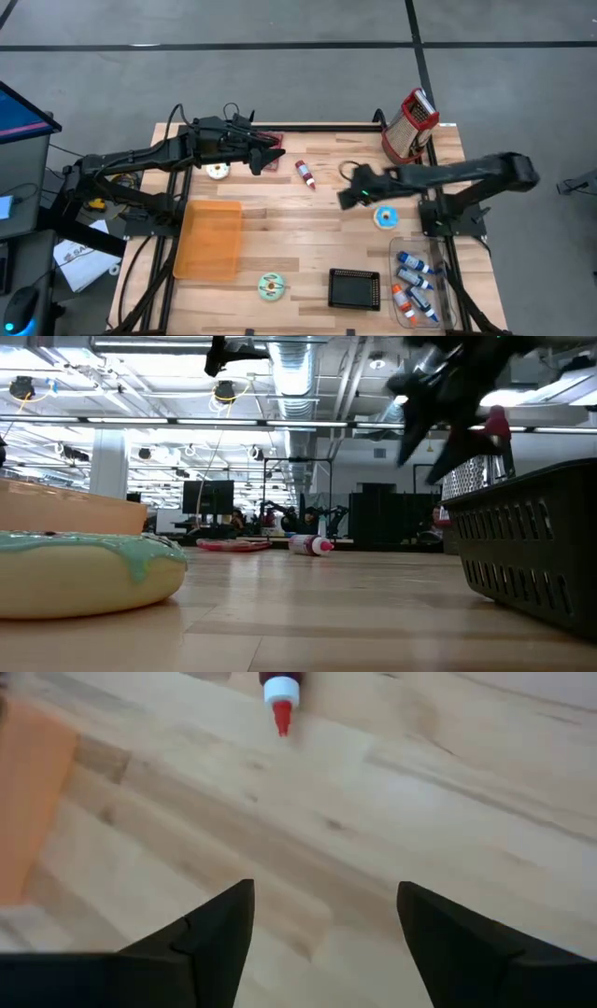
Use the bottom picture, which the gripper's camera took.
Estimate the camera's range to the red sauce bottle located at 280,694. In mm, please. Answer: ~222 millimeters
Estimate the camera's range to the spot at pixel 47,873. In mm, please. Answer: ~356 millimeters
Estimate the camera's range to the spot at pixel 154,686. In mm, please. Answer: ~308 millimeters
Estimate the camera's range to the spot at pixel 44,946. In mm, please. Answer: ~352 millimeters
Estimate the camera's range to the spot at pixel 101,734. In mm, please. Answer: ~334 millimeters
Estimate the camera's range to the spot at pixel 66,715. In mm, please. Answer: ~358 millimeters
